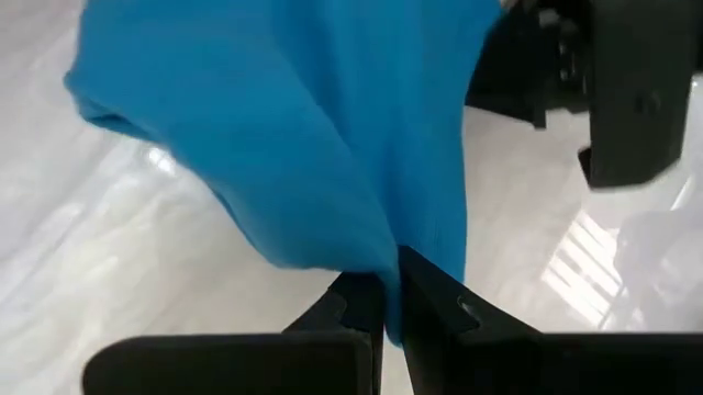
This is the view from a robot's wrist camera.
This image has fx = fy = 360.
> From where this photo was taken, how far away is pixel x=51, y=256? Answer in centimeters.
Pixel x=51, y=256 sits about 17.2 cm away.
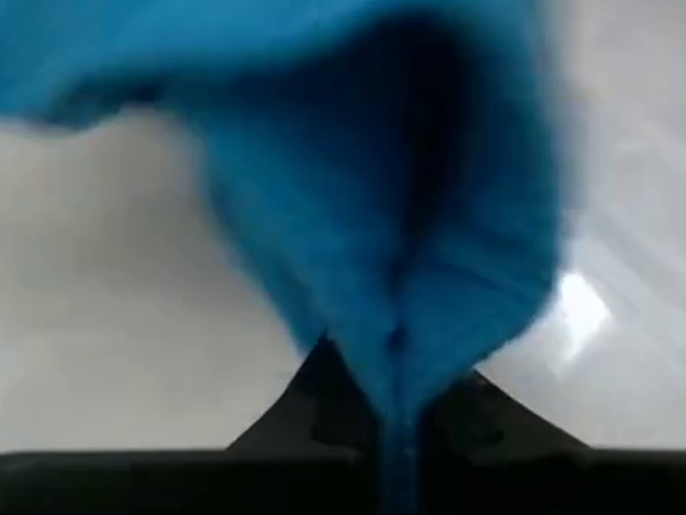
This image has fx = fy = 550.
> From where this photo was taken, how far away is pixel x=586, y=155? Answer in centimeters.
Pixel x=586, y=155 sits about 13.1 cm away.
